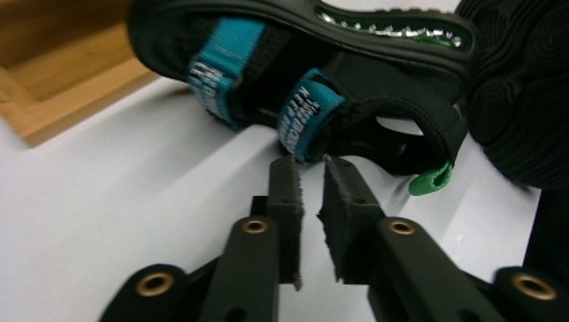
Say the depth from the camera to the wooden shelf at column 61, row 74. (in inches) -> Estimated at 7.9in.
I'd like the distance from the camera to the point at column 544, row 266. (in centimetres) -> It's 15.3cm away.
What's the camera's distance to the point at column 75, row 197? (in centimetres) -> Close to 15.7cm.
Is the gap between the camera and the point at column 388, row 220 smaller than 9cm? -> Yes
